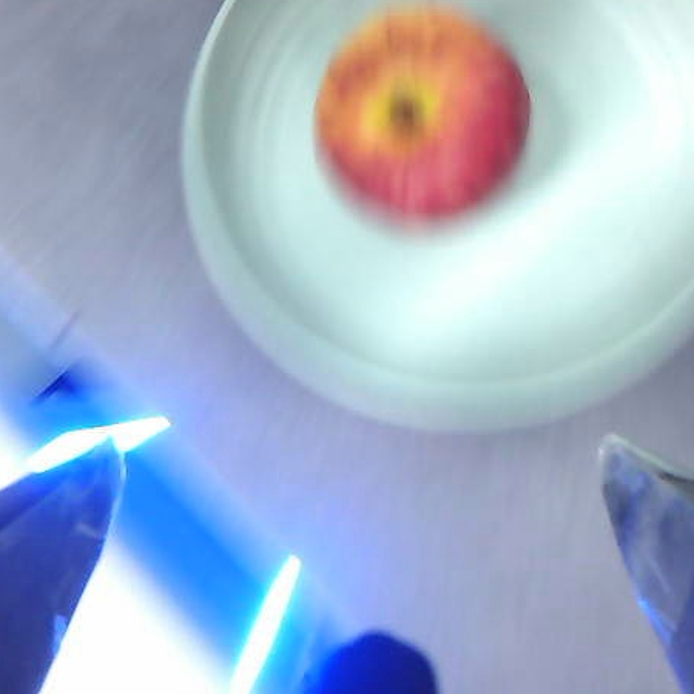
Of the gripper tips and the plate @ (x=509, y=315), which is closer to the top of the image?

The plate @ (x=509, y=315).

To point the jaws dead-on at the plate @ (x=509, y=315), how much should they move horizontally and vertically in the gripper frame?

Right: 5.6 cm; down: 2.2 cm.

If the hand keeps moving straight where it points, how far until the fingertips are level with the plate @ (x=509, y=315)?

13.4 cm.

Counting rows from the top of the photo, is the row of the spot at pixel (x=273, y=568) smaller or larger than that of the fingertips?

Larger.

